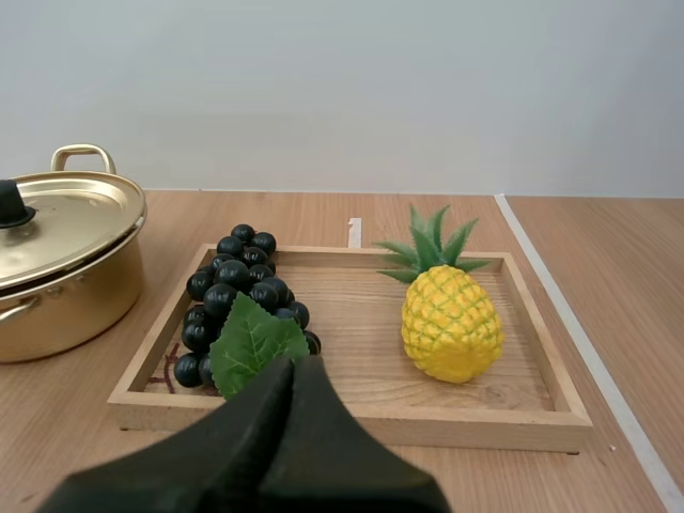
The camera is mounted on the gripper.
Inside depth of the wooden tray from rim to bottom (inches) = 0.6
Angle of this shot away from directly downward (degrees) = 55
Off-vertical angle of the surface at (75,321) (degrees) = 10
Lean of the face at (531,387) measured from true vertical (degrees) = 89
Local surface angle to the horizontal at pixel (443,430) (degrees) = 85
